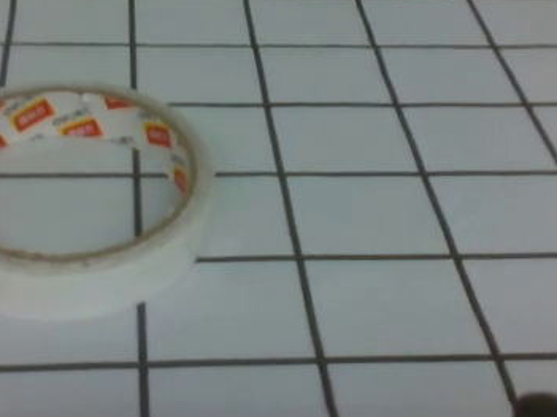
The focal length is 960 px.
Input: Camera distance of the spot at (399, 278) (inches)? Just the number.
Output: 11.8
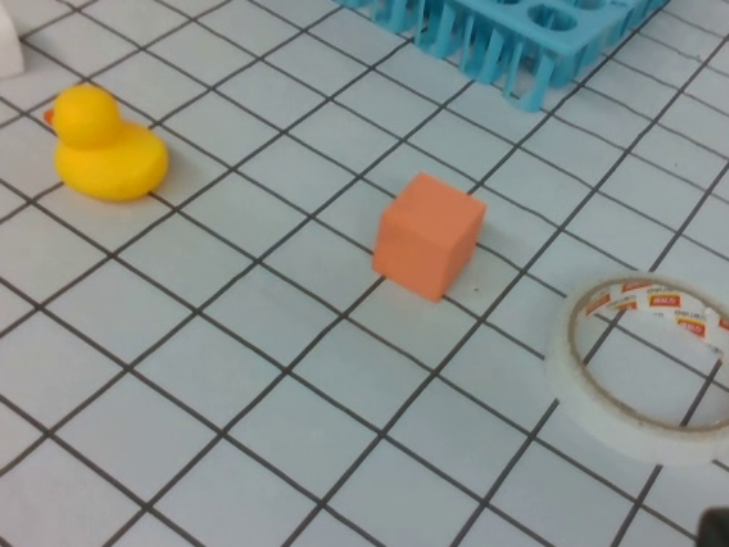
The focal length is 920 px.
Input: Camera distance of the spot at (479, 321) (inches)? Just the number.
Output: 16.5
